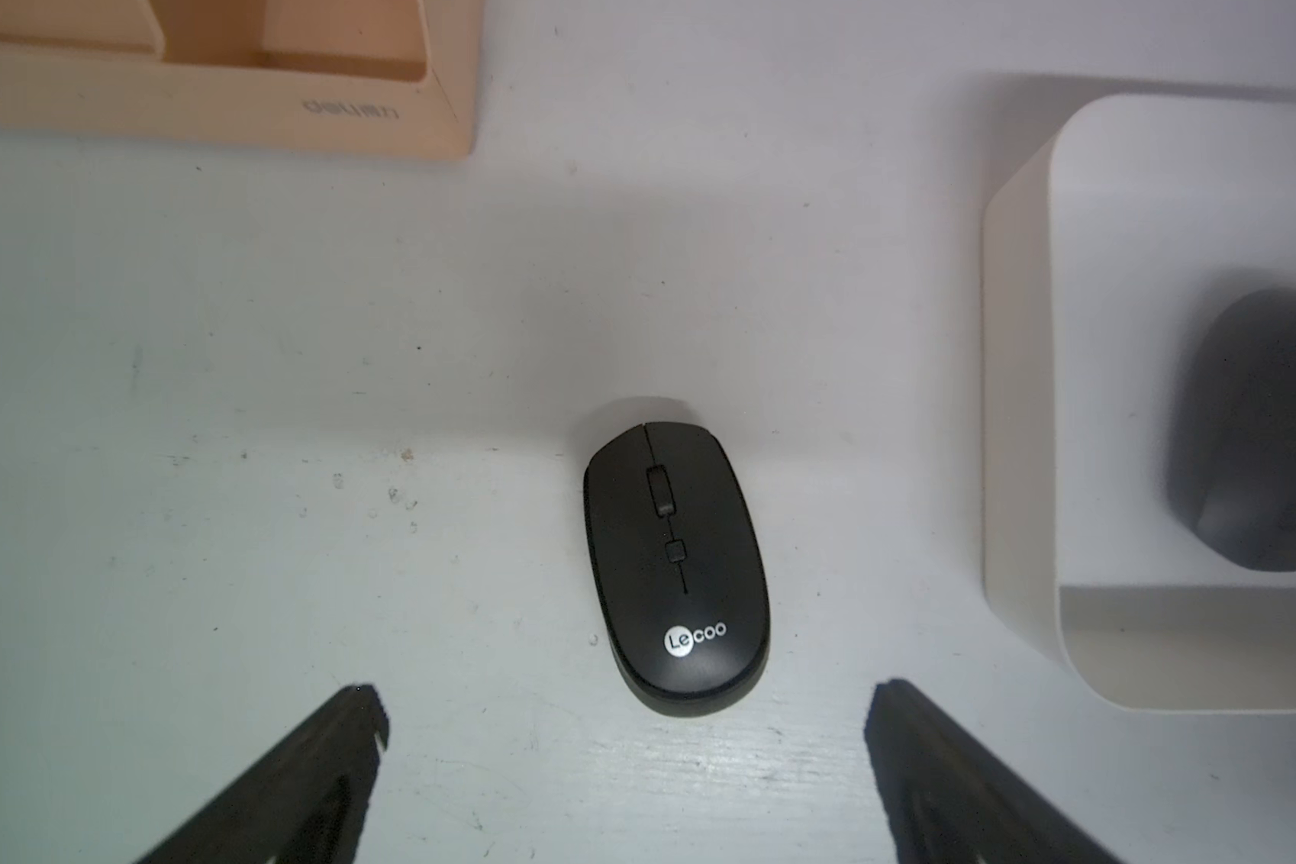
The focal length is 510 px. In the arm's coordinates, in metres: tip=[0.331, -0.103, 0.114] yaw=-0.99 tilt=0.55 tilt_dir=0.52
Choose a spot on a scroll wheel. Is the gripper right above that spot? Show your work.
Scroll wheel: pixel (660, 487)
Where the gripper would land: (621, 596)
Gap right in the picture ≈ 0.014 m
Gap up in the picture ≈ 0.034 m
Picture right, in the arm's axes = (cos(yaw), sin(yaw)) = (cos(-0.99), sin(-0.99)) = (0.549, -0.836)
Picture up, in the arm's axes = (-sin(yaw), cos(yaw)) = (0.836, 0.549)
Move = gap right * picture right + gap up * picture up = 0.014 * (0.549, -0.836) + 0.034 * (0.836, 0.549) = (0.036, 0.007) m
New position = tip + move = (0.331, -0.103) + (0.036, 0.007) = (0.367, -0.096) m
Distance to move = sqrt(0.036^2 + 0.007^2) = 0.037 m
Lined up (within 0.02 m)? 0.037 >= 0.02, so no
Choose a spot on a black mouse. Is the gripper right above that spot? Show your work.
Black mouse: pixel (670, 531)
Where the gripper would land: (621, 596)
Gap right in the picture ≈ 0.017 m
Gap up in the picture ≈ 0.020 m
Picture right, in the arm's axes = (cos(yaw), sin(yaw)) = (cos(-0.99), sin(-0.99)) = (0.549, -0.836)
Picture up, in the arm's axes = (-sin(yaw), cos(yaw)) = (0.836, 0.549)
Move = gap right * picture right + gap up * picture up = 0.017 * (0.549, -0.836) + 0.020 * (0.836, 0.549) = (0.026, -0.003) m
New position = tip + move = (0.331, -0.103) + (0.026, -0.003) = (0.357, -0.106) m
Distance to move = sqrt(0.026^2 + (-0.003)^2) = 0.026 m
Lined up (within 0.02 m)? 0.026 >= 0.02, so no
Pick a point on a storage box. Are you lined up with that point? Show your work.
Storage box: pixel (329, 57)
Where the gripper would land: (621, 596)
Gap right in the picture ≈ -0.112 m
Gap up in the picture ≈ 0.190 m
Picture right, in the arm's axes = (cos(yaw), sin(yaw)) = (cos(-0.99), sin(-0.99)) = (0.549, -0.836)
Picture up, in the arm's axes = (-sin(yaw), cos(yaw)) = (0.836, 0.549)
Move = gap right * picture right + gap up * picture up = -0.112 * (0.549, -0.836) + 0.190 * (0.836, 0.549) = (0.097, 0.198) m
New position = tip + move = (0.331, -0.103) + (0.097, 0.198) = (0.428, 0.095) m
Distance to move = sqrt(0.097^2 + 0.198^2) = 0.220 m
Lined up (within 0.02 m)? 0.220 >= 0.02, so no
